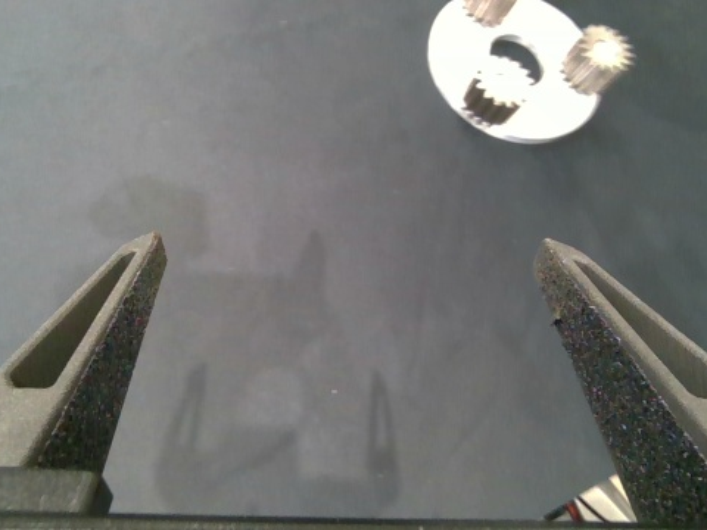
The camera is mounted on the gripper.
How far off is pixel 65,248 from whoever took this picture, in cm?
~24.3 cm
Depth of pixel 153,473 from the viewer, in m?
~0.224 m
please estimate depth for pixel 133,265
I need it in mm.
~101 mm
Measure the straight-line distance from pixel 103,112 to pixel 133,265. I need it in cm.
~21.7 cm
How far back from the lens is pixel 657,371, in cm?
~8.6 cm
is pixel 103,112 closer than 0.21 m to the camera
No
